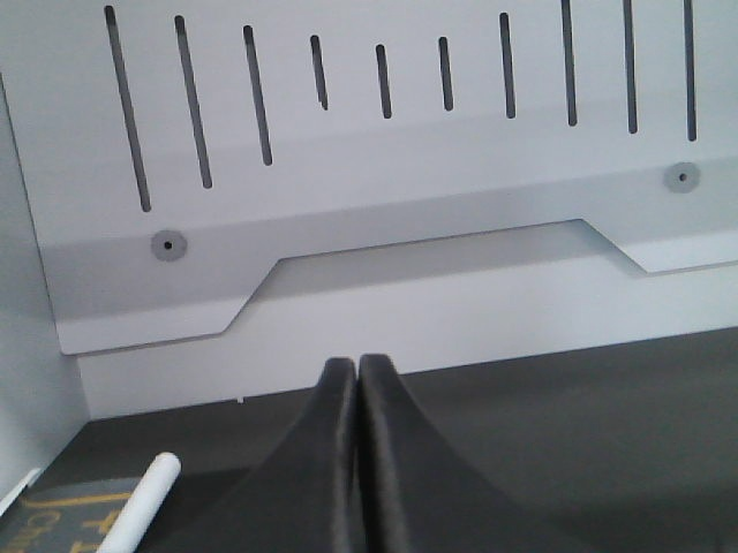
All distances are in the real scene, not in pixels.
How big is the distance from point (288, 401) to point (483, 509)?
908 mm

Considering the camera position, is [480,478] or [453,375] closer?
[480,478]

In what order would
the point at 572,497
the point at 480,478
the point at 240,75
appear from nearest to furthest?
the point at 480,478 → the point at 572,497 → the point at 240,75

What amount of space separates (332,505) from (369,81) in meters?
0.865

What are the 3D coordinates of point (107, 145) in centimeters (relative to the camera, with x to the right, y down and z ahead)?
(-37.4, -16.7, 86.1)

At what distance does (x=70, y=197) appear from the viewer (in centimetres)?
86.8

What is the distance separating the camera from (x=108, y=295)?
901 millimetres

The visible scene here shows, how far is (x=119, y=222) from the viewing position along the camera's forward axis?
0.881 meters

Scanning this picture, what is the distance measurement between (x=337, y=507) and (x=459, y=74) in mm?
892

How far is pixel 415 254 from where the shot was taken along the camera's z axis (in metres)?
0.944

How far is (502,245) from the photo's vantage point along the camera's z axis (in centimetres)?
95.1

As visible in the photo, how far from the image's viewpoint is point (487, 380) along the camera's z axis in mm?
919

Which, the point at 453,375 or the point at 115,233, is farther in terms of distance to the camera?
the point at 453,375

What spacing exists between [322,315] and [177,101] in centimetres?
40.9

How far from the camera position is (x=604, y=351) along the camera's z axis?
3.199 feet

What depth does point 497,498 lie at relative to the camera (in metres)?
0.067

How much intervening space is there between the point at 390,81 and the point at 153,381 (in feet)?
2.066

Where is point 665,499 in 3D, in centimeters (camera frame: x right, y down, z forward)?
(31.9, 25.0, 58.2)

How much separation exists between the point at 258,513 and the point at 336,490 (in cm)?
1.0

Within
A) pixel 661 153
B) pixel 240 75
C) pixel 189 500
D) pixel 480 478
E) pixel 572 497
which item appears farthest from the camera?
pixel 661 153

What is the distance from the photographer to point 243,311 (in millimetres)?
944

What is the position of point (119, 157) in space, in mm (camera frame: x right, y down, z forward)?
(-358, -150, 865)

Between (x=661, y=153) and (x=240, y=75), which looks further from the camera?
(x=661, y=153)
